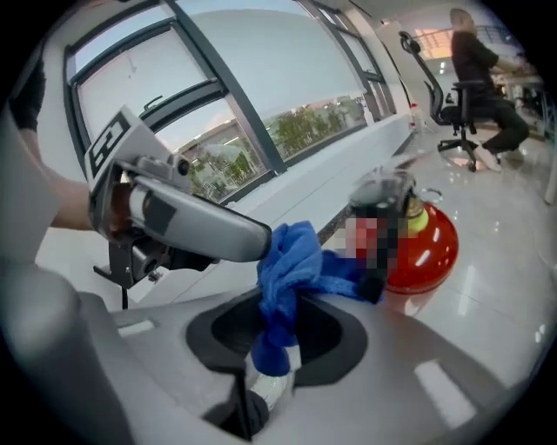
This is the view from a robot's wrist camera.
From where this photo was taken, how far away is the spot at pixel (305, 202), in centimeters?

roughly 57.8 centimeters

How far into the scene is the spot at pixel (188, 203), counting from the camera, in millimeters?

roughly 67 millimeters

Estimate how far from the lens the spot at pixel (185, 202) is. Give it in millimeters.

roughly 66 millimeters

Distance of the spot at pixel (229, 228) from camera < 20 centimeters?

yes

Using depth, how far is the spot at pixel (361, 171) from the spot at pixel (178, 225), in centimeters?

roughly 94.7 centimeters

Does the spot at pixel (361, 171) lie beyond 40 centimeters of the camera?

yes

